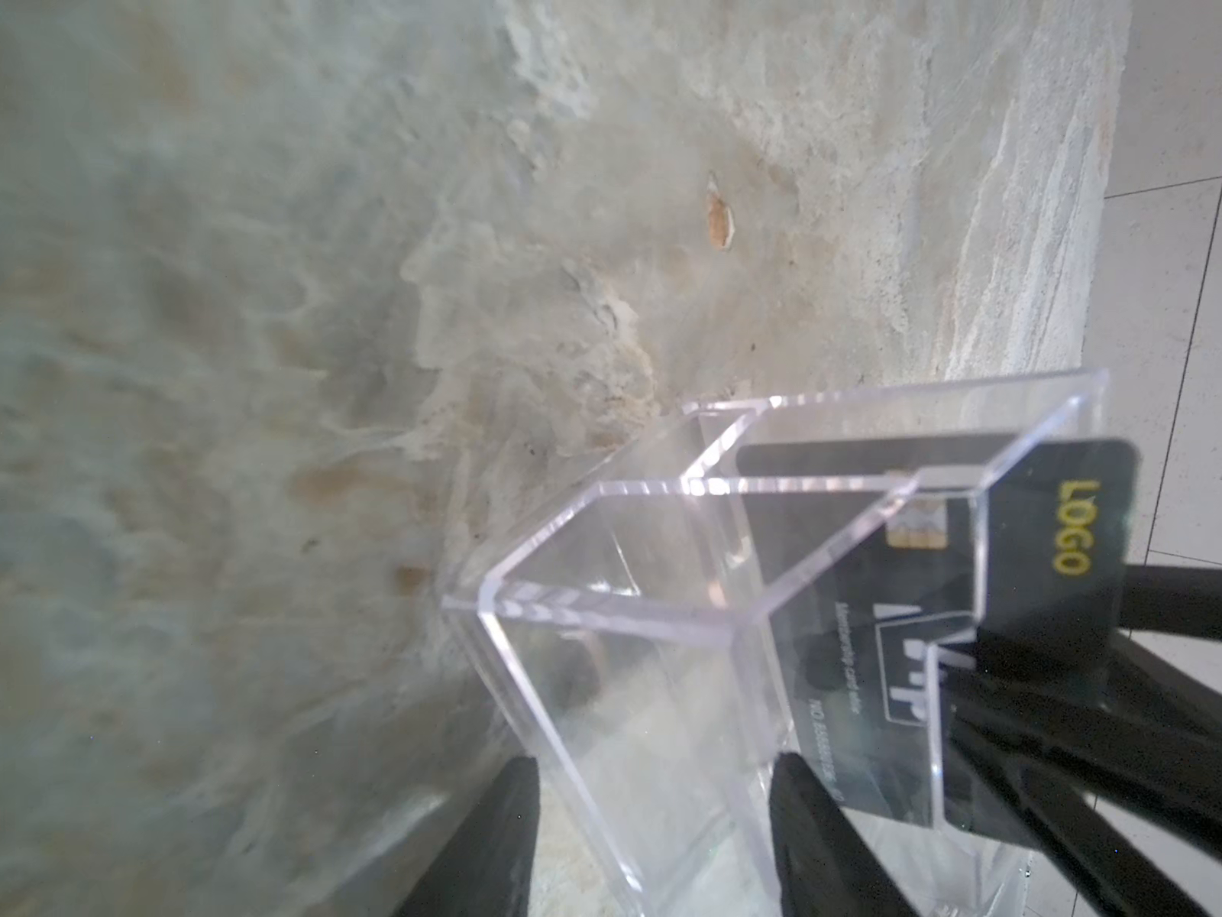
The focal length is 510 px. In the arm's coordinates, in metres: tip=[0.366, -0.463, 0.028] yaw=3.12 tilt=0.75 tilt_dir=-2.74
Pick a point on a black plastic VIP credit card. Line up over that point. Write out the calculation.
Black plastic VIP credit card: at (892, 603)
Spot straight below the gripper: (592, 735)
Error right in the picture ≈ 0.031 m
Error up in the picture ≈ 0.034 m
Picture right, in the arm's axes = (cos(yaw), sin(yaw)) = (cos(3.12), sin(3.12)) = (-1.000, 0.022)
Picture up, in the arm's axes = (-sin(yaw), cos(yaw)) = (-0.022, -1.000)
Move = error right * picture right + error up * picture up = 0.031 * (-1.000, 0.022) + 0.034 * (-0.022, -1.000) = (-0.032, -0.033) m
Target = tip + move = (0.366, -0.463) + (-0.032, -0.033) = (0.334, -0.496) m
Length of the move = sqrt((-0.032)^2 + (-0.033)^2) = 0.046 m
Already lined up (within 0.02 m)? 0.046 >= 0.02, so no
